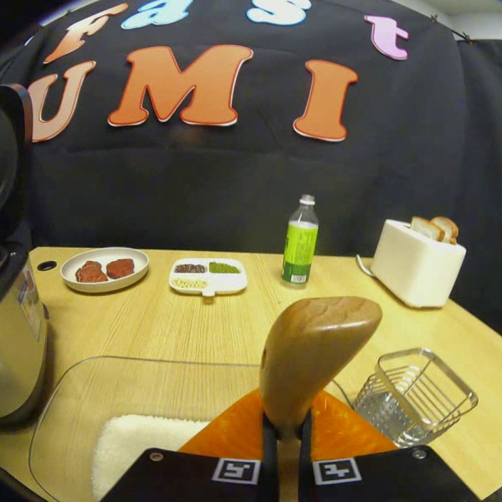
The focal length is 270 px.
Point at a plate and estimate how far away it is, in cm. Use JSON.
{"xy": [207, 283], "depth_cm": 51.6}
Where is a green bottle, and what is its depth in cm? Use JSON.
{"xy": [300, 241], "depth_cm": 52.5}
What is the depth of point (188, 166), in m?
0.633
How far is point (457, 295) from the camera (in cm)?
85.4
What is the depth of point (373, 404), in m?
0.208
